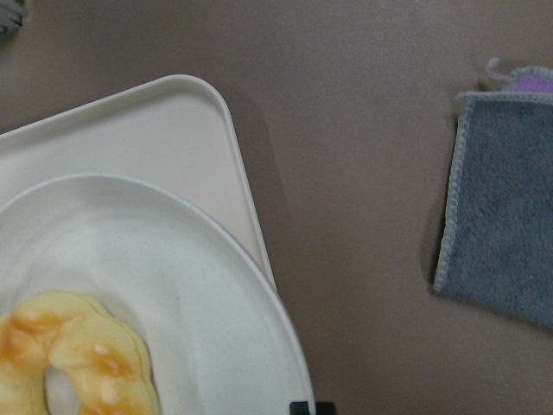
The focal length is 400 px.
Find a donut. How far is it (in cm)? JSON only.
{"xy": [79, 364], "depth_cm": 18.6}
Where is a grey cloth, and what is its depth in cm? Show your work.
Location: (510, 217)
Edges: (492, 59), (492, 309)
Size in the image = 309 − 59 = 250 px
Physical size ≈ 13.5 cm
Depth = focal length × physical size / size in the image = 400 × 13.5 / 250 = 21.6 cm
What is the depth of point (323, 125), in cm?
24.2
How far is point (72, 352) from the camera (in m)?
0.186
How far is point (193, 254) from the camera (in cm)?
20.1
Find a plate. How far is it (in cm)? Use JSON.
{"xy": [200, 286], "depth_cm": 20.2}
